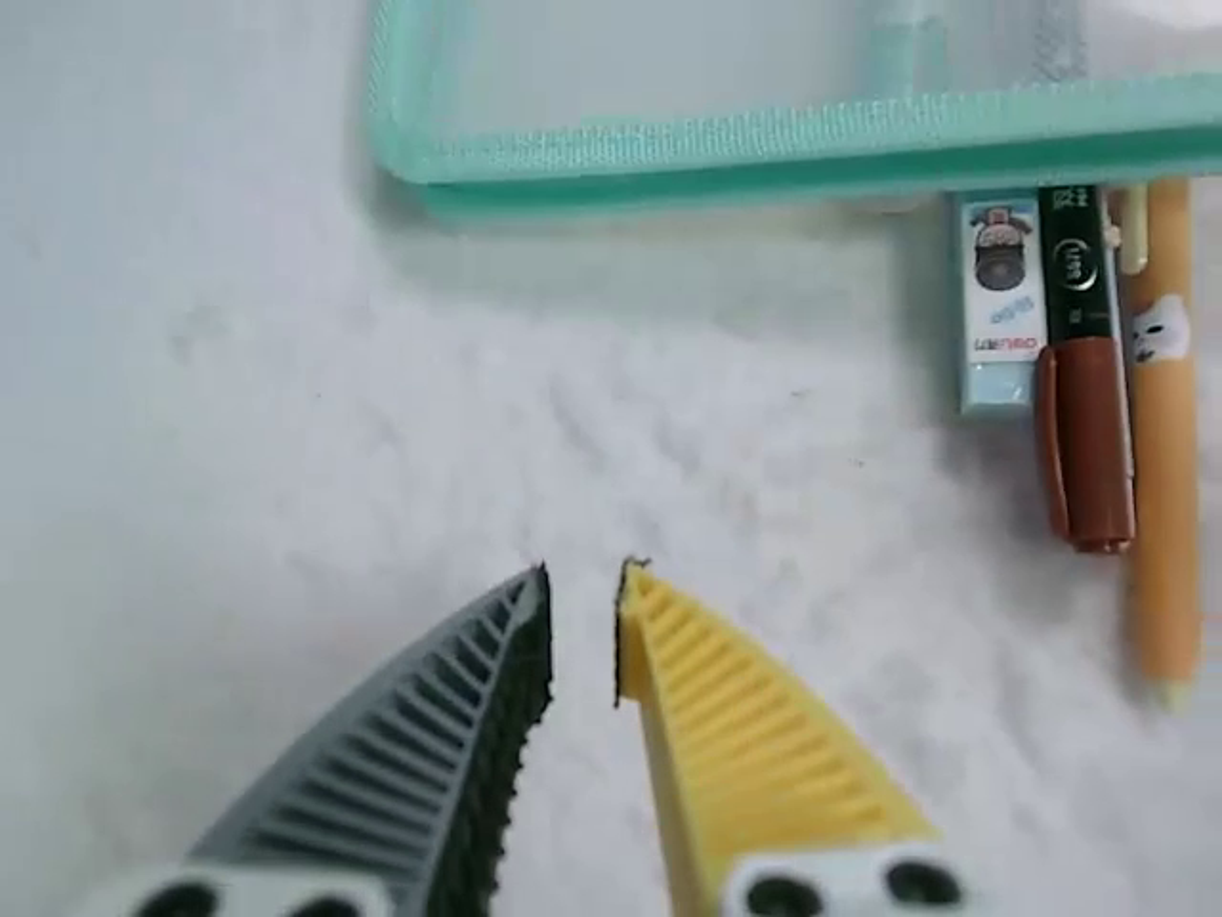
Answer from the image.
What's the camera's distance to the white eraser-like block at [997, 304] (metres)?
~0.177 metres
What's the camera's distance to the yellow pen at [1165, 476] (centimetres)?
~17.2 centimetres
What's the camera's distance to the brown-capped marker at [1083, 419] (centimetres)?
~16.4 centimetres
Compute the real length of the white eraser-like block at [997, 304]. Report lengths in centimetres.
~4.6 centimetres
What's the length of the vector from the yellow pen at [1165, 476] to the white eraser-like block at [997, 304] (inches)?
~1.9 inches
